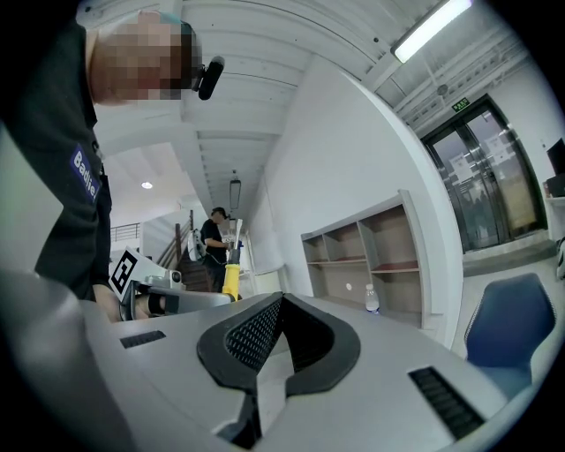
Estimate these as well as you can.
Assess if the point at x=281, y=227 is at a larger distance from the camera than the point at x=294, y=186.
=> Yes
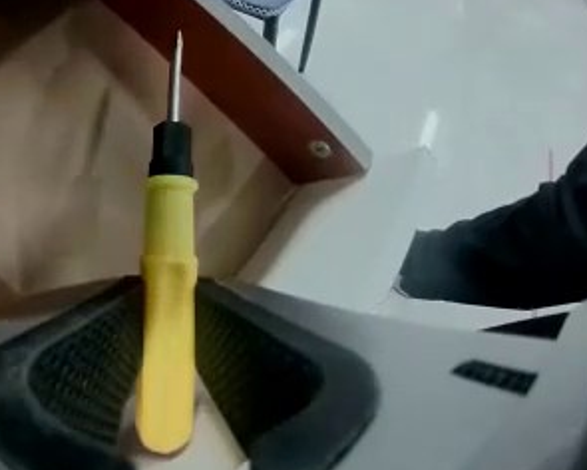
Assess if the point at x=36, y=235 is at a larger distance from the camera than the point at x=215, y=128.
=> No
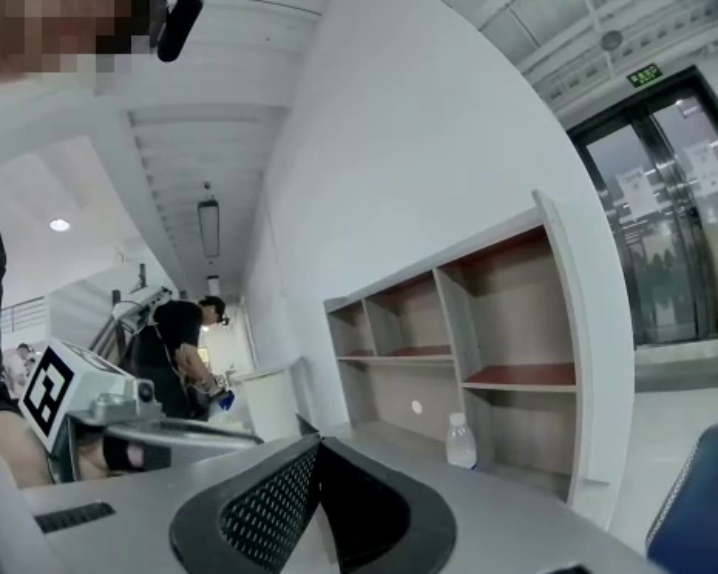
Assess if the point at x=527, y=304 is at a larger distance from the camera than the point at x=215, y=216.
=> No
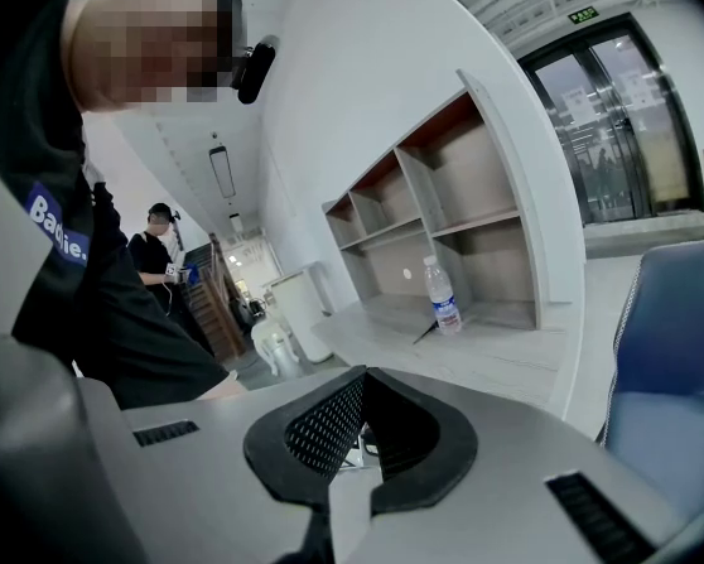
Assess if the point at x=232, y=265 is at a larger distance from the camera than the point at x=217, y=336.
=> Yes
